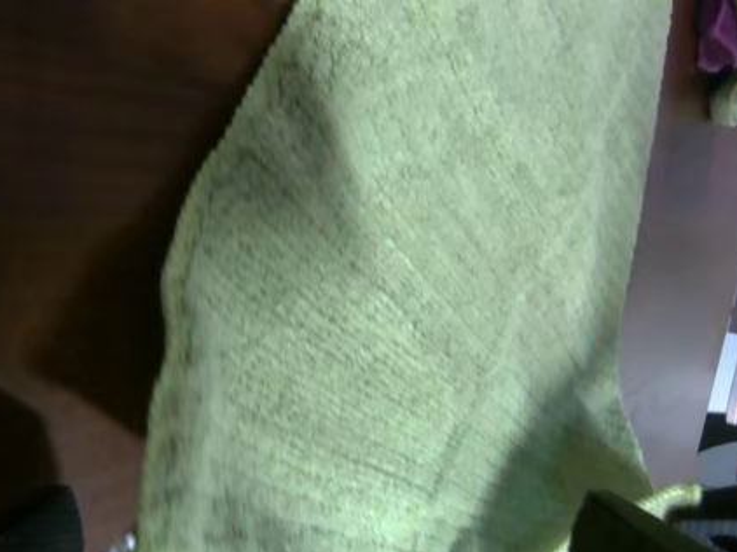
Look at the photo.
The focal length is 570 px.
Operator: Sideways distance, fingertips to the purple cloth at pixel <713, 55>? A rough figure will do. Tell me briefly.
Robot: Maybe 10 inches to the right.
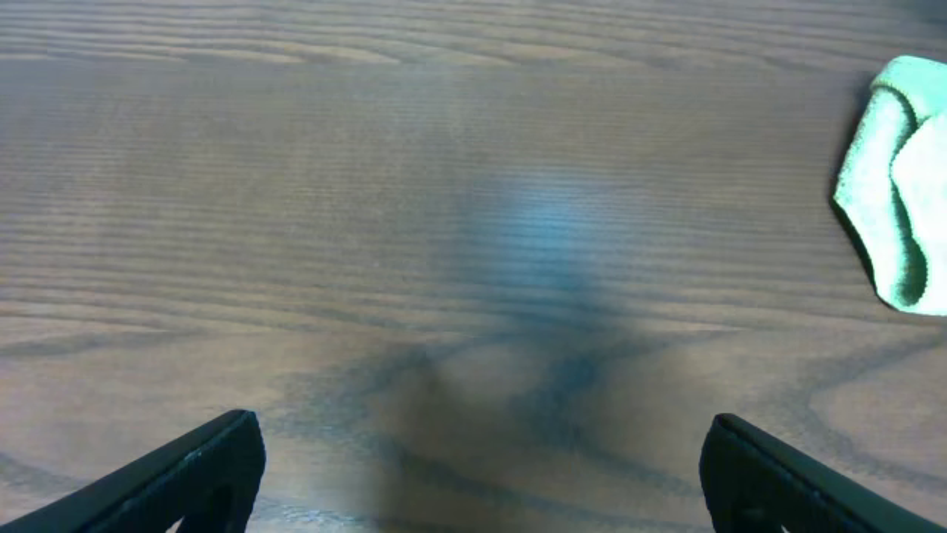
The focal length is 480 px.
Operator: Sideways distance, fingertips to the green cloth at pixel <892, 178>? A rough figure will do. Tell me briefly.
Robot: Maybe 9 inches to the right.
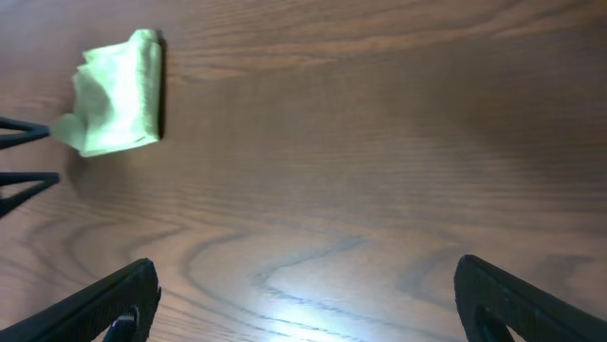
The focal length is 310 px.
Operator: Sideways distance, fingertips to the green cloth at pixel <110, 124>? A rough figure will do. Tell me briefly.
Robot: Maybe 10 inches to the left.
